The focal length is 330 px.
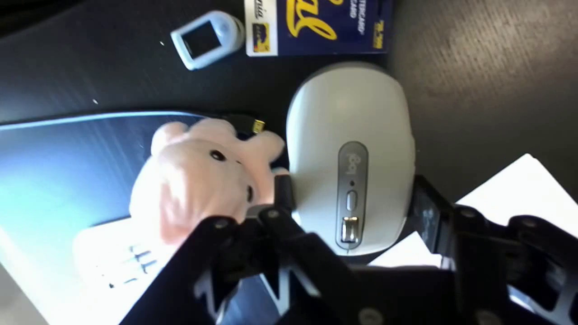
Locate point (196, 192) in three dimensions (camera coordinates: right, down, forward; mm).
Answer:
(-70, 21, 246)

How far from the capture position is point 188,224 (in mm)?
246

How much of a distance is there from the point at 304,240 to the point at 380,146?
0.07m

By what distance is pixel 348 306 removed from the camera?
72 mm

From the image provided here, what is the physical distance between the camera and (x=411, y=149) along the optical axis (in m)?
0.16

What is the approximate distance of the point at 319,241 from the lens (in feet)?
0.33

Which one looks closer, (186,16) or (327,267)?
(327,267)

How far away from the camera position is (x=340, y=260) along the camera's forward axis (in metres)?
0.09

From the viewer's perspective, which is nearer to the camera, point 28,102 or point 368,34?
point 368,34

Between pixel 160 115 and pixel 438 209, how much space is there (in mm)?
319

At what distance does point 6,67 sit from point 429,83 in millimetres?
465

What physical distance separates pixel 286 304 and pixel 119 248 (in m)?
0.41

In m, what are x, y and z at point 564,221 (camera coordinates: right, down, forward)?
(0.268, 0.057, 0.326)

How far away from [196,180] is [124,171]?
202 mm

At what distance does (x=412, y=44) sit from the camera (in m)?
0.30

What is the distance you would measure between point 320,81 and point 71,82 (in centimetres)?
34.3

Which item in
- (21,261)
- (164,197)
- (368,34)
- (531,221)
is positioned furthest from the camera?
(21,261)

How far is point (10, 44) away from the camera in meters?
0.37

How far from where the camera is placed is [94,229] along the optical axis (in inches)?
17.15

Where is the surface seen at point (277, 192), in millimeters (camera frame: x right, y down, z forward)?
(-6, 13, 148)

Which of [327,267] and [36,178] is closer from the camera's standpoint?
[327,267]

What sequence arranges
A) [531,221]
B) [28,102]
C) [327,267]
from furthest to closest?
[28,102], [531,221], [327,267]

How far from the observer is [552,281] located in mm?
111
